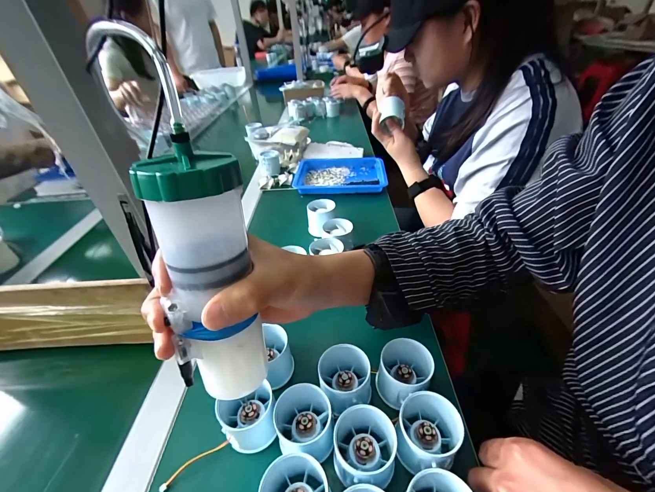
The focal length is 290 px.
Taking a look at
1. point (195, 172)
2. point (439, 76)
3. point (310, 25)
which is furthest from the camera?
point (310, 25)

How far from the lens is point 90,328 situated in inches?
14.23

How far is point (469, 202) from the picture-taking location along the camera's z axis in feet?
1.681

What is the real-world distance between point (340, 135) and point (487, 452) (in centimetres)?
117.4

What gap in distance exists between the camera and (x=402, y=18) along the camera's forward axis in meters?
0.493

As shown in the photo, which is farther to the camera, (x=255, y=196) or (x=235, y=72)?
(x=235, y=72)

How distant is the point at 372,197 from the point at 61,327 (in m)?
0.585

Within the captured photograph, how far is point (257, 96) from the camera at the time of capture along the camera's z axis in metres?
2.156

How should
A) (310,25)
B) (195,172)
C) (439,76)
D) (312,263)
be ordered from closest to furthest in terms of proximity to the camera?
1. (195,172)
2. (312,263)
3. (439,76)
4. (310,25)

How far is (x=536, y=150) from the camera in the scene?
1.469 ft

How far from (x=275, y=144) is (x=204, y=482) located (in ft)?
2.536

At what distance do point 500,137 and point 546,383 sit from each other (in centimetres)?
40.4

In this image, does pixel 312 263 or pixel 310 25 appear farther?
pixel 310 25

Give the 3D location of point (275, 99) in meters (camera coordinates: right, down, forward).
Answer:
(-0.382, -1.078, 2.158)

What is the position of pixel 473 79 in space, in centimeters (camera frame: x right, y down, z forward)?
(26.3, -29.9, 52.7)

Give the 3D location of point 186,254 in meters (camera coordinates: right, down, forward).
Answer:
(-0.084, 0.005, 0.175)

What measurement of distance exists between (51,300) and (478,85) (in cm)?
71.8

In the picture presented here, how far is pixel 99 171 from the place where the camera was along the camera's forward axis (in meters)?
0.250

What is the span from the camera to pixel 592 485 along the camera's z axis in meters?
0.184

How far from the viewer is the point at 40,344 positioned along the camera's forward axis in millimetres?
380

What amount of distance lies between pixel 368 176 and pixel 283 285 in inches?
23.63

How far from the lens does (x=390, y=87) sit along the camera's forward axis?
60.1 cm

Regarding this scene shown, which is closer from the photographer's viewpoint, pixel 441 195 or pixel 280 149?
pixel 441 195
